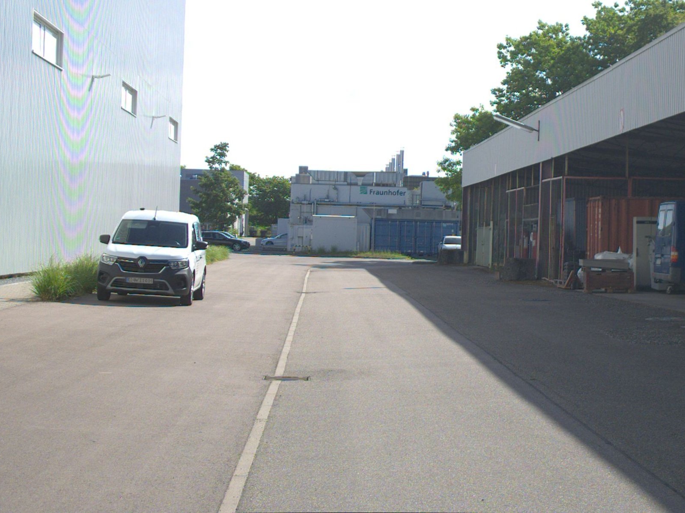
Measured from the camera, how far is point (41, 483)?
8537 millimetres

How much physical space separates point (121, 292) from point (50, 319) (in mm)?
5844

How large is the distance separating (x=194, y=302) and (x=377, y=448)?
17826 mm

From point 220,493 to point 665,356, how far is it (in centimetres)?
1049

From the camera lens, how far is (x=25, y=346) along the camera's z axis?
1751 centimetres

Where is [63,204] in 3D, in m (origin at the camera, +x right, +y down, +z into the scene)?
(-7.44, -1.38, 39.10)

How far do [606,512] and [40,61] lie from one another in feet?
97.1

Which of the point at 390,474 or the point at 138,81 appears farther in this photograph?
the point at 138,81

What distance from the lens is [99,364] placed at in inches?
632

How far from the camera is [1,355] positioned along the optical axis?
16.2 metres

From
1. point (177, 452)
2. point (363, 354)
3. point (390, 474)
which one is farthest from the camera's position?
point (363, 354)

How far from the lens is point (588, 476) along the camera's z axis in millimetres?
9157

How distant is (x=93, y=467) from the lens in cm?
927

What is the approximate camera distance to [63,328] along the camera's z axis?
20.4m

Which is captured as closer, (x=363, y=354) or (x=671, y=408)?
(x=671, y=408)

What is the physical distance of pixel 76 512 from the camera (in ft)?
25.5

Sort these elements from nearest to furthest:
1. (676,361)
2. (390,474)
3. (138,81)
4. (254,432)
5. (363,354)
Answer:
(390,474)
(254,432)
(676,361)
(363,354)
(138,81)

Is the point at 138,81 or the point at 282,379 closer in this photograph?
the point at 282,379

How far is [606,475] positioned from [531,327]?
1432 cm

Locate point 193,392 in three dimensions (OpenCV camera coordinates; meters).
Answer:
(-1.40, 1.28, 13.85)

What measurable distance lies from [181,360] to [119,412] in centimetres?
513

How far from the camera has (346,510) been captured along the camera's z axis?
814 cm

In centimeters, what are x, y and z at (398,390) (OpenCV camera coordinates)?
(55, 130, 1429)
